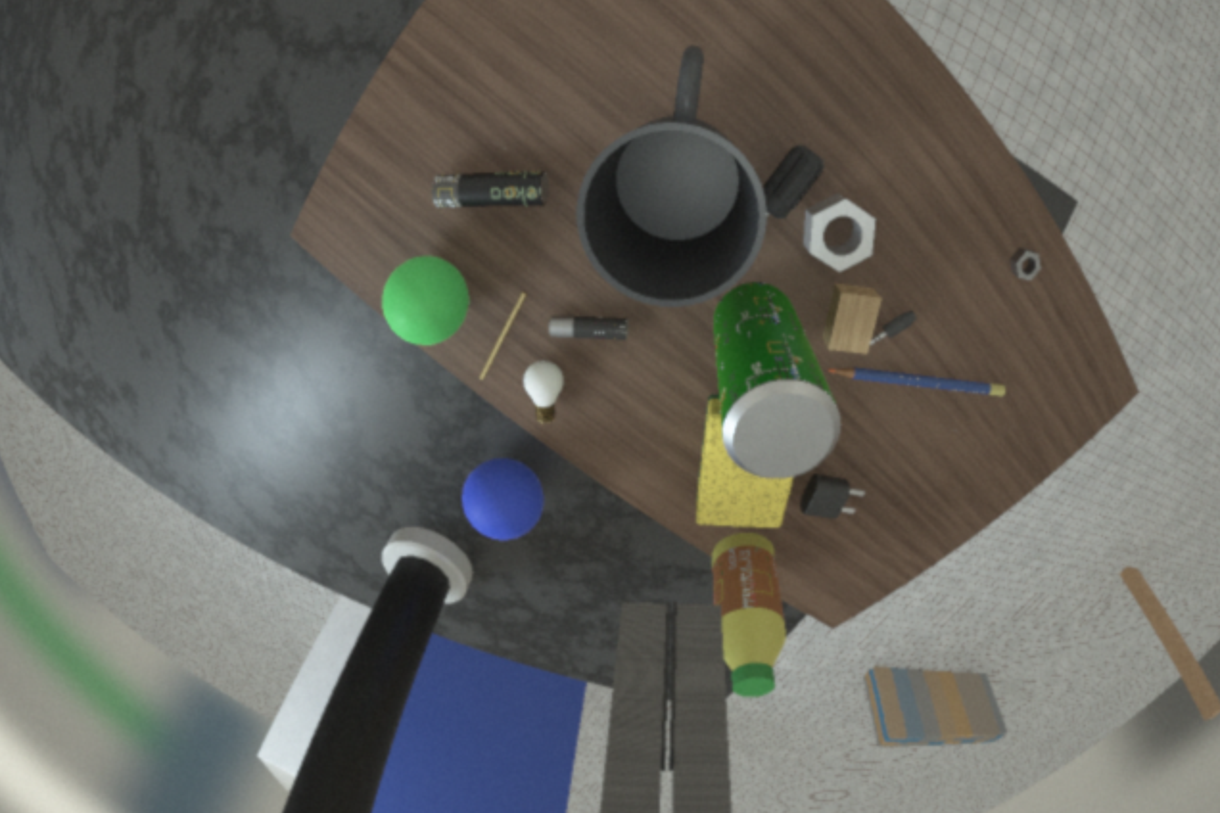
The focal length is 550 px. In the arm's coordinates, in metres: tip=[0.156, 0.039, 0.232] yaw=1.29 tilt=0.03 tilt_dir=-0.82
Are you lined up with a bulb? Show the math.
Bulb: pixel (543, 388)
Going straight down, the gripper lands at: (684, 285)
Error right in the image ≈ -0.091 m
Error up in the image ≈ -0.064 m
Image right, in the arm's axes = (cos(yaw), sin(yaw)) = (cos(1.29), sin(1.29)) = (0.277, 0.961)
Image up, in the arm's axes = (-sin(yaw), cos(yaw)) = (-0.961, 0.277)
Move = error right × image right + error up × image up = -0.091 × (0.277, 0.961) + (-0.064) × (-0.961, 0.277) = (0.036, -0.105) m
New position = tip + move = (0.156, 0.039) + (0.036, -0.105) = (0.192, -0.066) m
Distance to move = √(0.036² + (-0.105)²) = 0.111 m
Lined up (within 0.02 m)? 0.111 ≥ 0.02, so no
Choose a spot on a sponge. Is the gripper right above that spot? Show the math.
Sponge: pixel (733, 486)
Going straight down, the gripper lands at: (684, 285)
Error right in the image ≈ 0.038 m
Error up in the image ≈ -0.138 m
Image right, in the arm's axes = (cos(yaw), sin(yaw)) = (cos(1.29), sin(1.29)) = (0.277, 0.961)
Image up, in the arm's axes = (-sin(yaw), cos(yaw)) = (-0.961, 0.277)
Move = error right × image right + error up × image up = 0.038 × (0.277, 0.961) + (-0.138) × (-0.961, 0.277) = (0.143, -0.002) m
New position = tip + move = (0.156, 0.039) + (0.143, -0.002) = (0.299, 0.037) m
Distance to move = √(0.143² + (-0.002)²) = 0.143 m
Lined up (within 0.02 m)? 0.143 ≥ 0.02, so no
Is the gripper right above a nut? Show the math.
Nut: pixel (856, 240)
Going straight down, the gripper lands at: (684, 285)
Error right in the image ≈ 0.104 m
Error up in the image ≈ 0.037 m
Image right, in the arm's axes = (cos(yaw), sin(yaw)) = (cos(1.29), sin(1.29)) = (0.277, 0.961)
Image up, in the arm's axes = (-sin(yaw), cos(yaw)) = (-0.961, 0.277)
Move = error right × image right + error up × image up = 0.104 × (0.277, 0.961) + 0.037 × (-0.961, 0.277) = (-0.007, 0.110) m
New position = tip + move = (0.156, 0.039) + (-0.007, 0.110) = (0.149, 0.149) m
Distance to move = √((-0.007)² + 0.110²) = 0.110 m
Lined up (within 0.02 m)? 0.110 ≥ 0.02, so no
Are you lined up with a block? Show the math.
Block: pixel (850, 319)
Going straight down, the gripper lands at: (684, 285)
Error right in the image ≈ 0.105 m
Error up in the image ≈ -0.013 m
Image right, in the arm's axes = (cos(yaw), sin(yaw)) = (cos(1.29), sin(1.29)) = (0.277, 0.961)
Image up, in the arm's axes = (-sin(yaw), cos(yaw)) = (-0.961, 0.277)
Move = error right × image right + error up × image up = 0.105 × (0.277, 0.961) + (-0.013) × (-0.961, 0.277) = (0.042, 0.097) m
New position = tip + move = (0.156, 0.039) + (0.042, 0.097) = (0.198, 0.136) m
Distance to move = √(0.042² + 0.097²) = 0.106 m
Lined up (within 0.02 m)? 0.106 ≥ 0.02, so no
